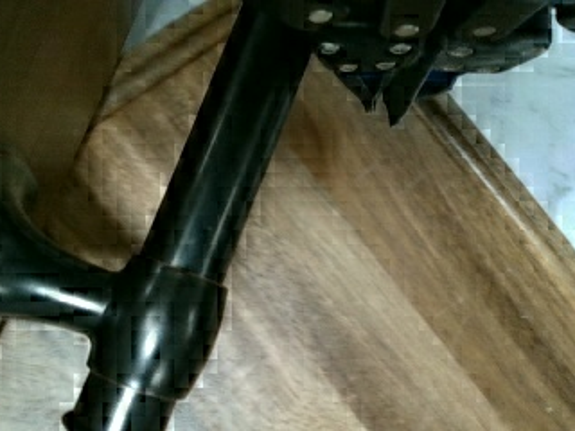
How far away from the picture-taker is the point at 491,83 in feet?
0.762

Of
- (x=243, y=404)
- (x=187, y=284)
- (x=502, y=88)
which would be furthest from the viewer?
(x=502, y=88)

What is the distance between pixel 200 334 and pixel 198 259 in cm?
1.6

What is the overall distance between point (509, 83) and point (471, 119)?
24mm

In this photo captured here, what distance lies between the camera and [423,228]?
20.8cm

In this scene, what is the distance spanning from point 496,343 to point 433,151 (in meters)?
0.075

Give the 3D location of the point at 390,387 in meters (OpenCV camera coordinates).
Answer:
(0.037, 0.062, 0.201)

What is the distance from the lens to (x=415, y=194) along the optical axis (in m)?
0.209

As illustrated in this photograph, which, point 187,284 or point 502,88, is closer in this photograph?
point 187,284

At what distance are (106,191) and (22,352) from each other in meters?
0.063

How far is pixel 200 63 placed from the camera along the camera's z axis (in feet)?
0.674

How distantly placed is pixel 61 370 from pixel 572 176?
0.700ft

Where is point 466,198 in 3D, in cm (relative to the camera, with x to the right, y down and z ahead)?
(6.8, -0.6, 21.2)

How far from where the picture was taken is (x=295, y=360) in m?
0.197

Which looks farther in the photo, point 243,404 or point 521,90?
point 521,90

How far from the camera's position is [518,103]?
23.4 cm

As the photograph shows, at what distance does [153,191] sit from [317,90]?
0.071 meters

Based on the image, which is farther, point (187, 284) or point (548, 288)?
point (548, 288)

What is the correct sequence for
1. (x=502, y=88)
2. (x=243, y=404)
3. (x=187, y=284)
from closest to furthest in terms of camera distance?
(x=187, y=284) → (x=243, y=404) → (x=502, y=88)

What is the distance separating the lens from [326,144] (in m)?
0.206

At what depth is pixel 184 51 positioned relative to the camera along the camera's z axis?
204mm

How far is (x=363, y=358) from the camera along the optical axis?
0.201 meters

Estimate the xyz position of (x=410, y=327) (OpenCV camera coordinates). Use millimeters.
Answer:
(45, 41, 204)
